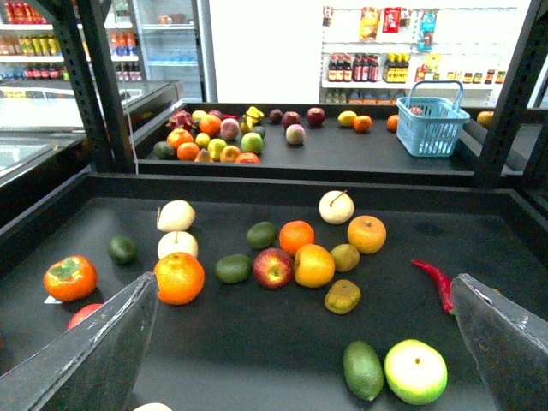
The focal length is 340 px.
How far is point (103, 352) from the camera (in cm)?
7.2
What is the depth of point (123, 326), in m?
0.079
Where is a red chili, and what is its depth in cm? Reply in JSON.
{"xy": [442, 282], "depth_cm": 67.1}
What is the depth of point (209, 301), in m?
0.670
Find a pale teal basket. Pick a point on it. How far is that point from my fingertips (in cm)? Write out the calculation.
Where the fingertips would meet: at (300, 286), depth: about 10.0 cm
Pale teal basket: at (429, 134), depth: about 118.8 cm
Forward = object depth - fingertip depth = 118.8 - 10.0 = 108.8 cm
Right of the fingertips: about 53.6 cm
Down from the fingertips: about -28.5 cm
Distance = sqrt(forward^2 + right^2 + down^2) = sqrt(108.8^2 + 53.6^2 + (-28.5)^2) = 124.6 cm
